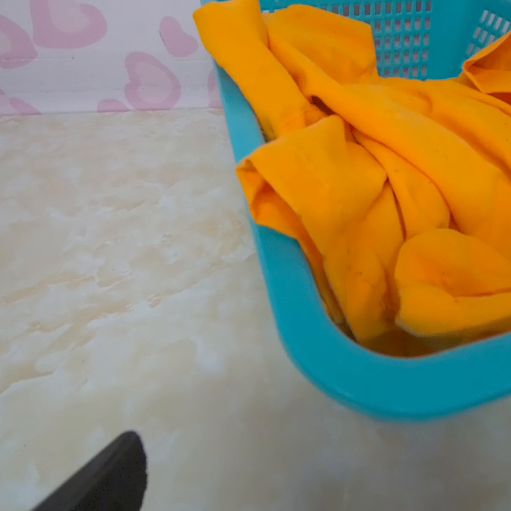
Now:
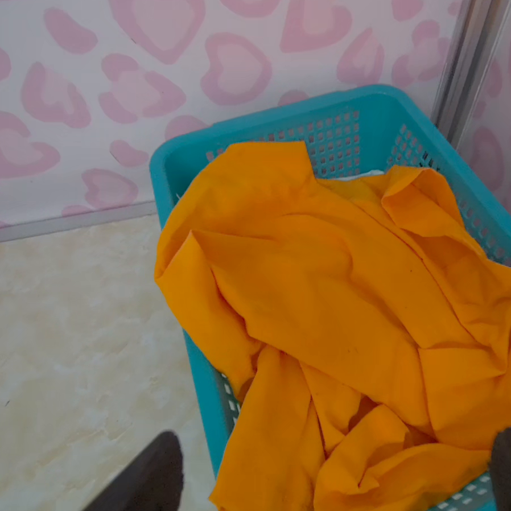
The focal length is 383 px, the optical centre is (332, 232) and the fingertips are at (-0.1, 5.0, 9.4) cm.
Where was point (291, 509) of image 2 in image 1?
[362, 286]
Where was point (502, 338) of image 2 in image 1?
out of view
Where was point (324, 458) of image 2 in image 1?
[404, 239]
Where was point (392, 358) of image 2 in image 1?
[490, 186]
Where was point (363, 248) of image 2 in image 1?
[444, 96]
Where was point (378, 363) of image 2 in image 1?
[473, 180]
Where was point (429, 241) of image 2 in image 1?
out of view
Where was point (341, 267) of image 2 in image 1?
[420, 106]
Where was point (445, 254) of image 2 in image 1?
out of view
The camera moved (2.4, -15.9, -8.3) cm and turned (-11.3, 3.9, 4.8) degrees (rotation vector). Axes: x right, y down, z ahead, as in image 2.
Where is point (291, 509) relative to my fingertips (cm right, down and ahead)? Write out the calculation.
In image 1: (362, 286)
Lens distortion: small
With the camera's turn undone = (362, 286) rotated by (11.3, -3.9, -4.8) degrees = (337, 209)
Disparity in y = 209 - 509 = -300 px
Pixels from centre = 209 - 232 = -23 px
Depth = (focal length * move down - pixels from centre * move ahead) / disparity = (383 * (-15.9) - (-23) * (-8.3)) / (-300) = (-6089.7 - 190.9) / (-300) = -6280.6 / (-300) = 20.9 cm
Right of the camera: about -2.3 cm
Down from the camera: about 14.1 cm
Offset = (right, down, depth) - fingertips = (-2.3, 14.1, 20.9) - (-0.1, 5.0, 9.4) = (-2.2, 9.1, 11.5) cm
Between the fingers? no
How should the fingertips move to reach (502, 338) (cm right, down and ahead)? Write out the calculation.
In image 1: out of view, so can't triangulate
Depth: about 29.2 cm
Right of the camera: about 12.9 cm
Down from the camera: about 7.5 cm
Offset = (right, down, depth) - fingertips = (12.9, 7.5, 29.2) - (-0.1, 5.0, 9.4) = (13.0, 2.5, 19.8) cm
Between the fingers? no
